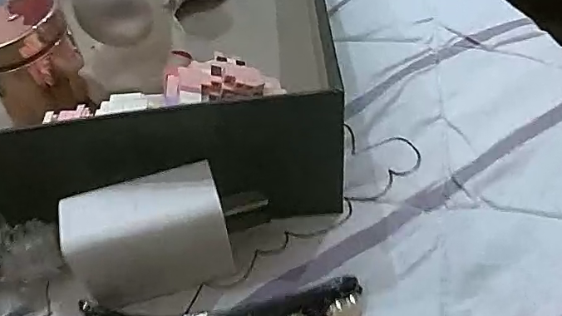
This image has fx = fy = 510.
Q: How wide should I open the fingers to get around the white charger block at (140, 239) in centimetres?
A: 5cm
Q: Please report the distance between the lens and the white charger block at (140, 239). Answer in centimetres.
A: 14cm
